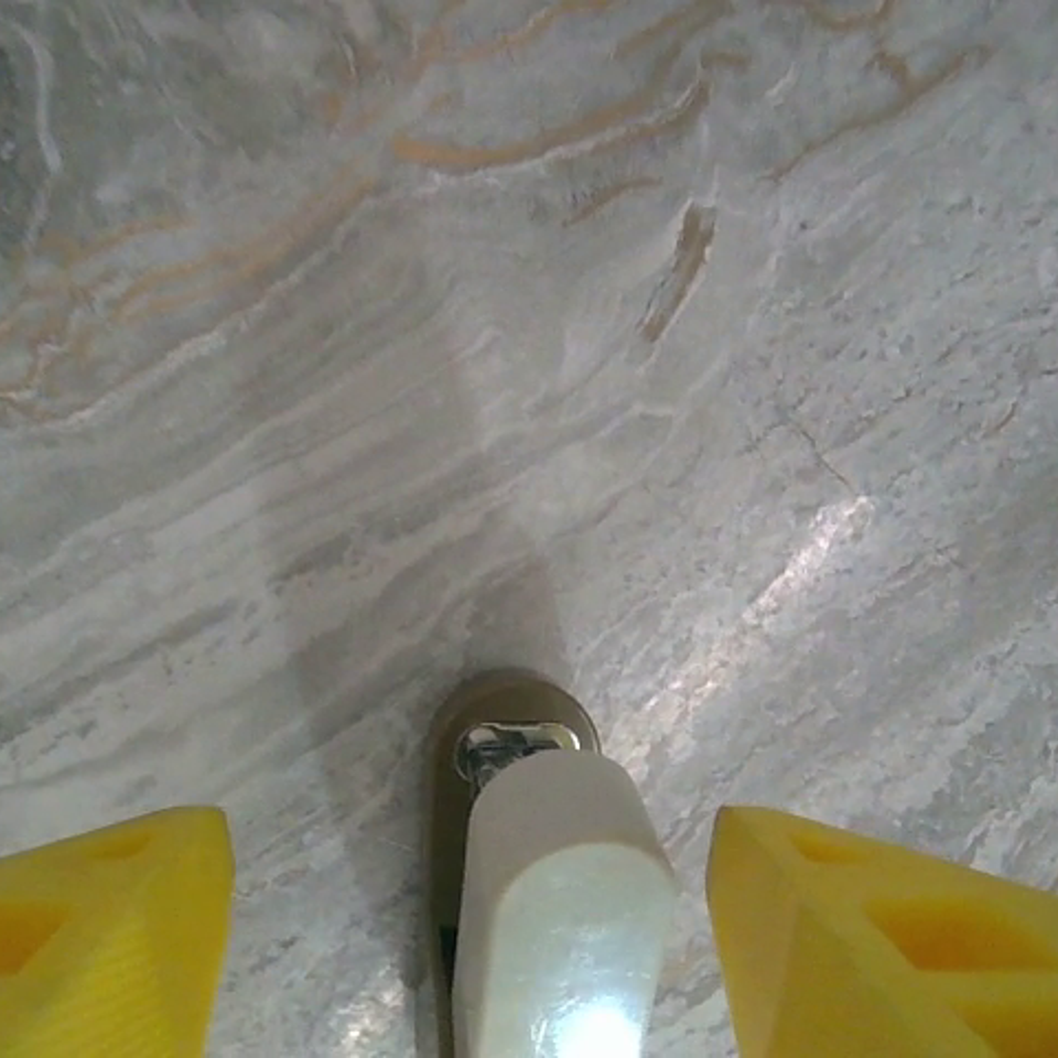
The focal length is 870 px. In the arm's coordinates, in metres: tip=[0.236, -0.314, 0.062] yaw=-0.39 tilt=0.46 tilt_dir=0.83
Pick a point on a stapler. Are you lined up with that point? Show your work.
Stapler: at (547, 880)
Spot straight below the gripper: (460, 832)
Error right in the picture ≈ 0.008 m
Error up in the picture ≈ -0.002 m
Picture right, in the arm's axes = (cos(yaw), sin(yaw)) = (cos(-0.39), sin(-0.39)) = (0.925, -0.380)
Picture up, in the arm's axes = (-sin(yaw), cos(yaw)) = (0.380, 0.925)
Move = error right × picture right + error up × picture up = 0.008 × (0.925, -0.380) + (-0.002) × (0.380, 0.925) = (0.007, -0.005) m
Target = tip + move = (0.236, -0.314) + (0.007, -0.005) = (0.243, -0.319) m
Distance to move = √(0.007² + (-0.005)²) = 0.009 m
Lined up (within 0.02 m)? 0.009 < 0.02, so yes
